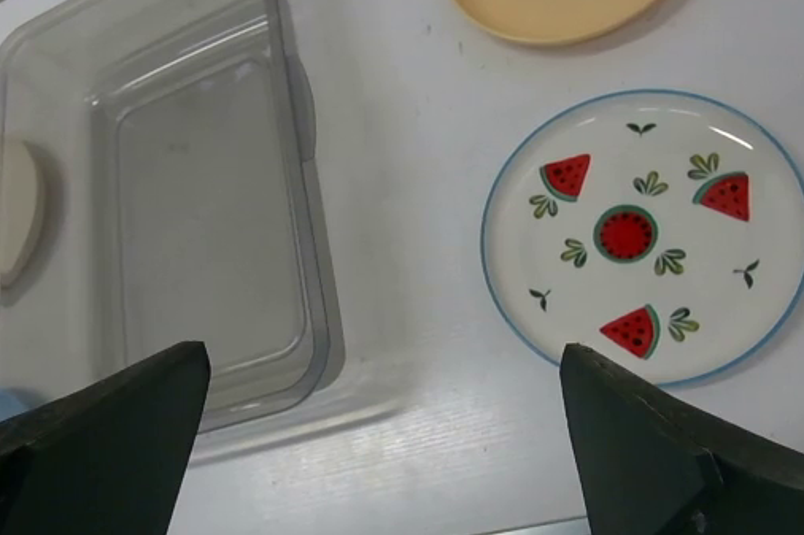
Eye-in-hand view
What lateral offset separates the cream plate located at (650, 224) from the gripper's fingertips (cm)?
right by 17.1
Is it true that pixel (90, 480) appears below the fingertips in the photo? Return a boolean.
true
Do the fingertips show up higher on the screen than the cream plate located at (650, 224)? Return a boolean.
false
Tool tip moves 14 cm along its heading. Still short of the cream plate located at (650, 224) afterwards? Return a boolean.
true
